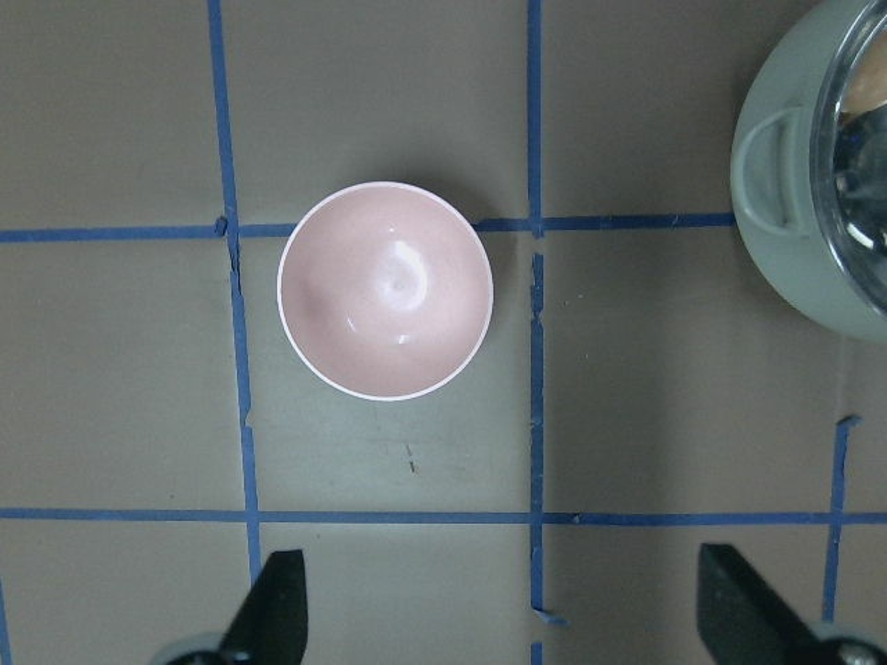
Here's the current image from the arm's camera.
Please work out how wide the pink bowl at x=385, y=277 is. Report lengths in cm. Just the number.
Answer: 14.6
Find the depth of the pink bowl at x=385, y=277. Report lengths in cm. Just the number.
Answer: 49.9
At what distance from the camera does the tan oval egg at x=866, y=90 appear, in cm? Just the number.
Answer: 40.1
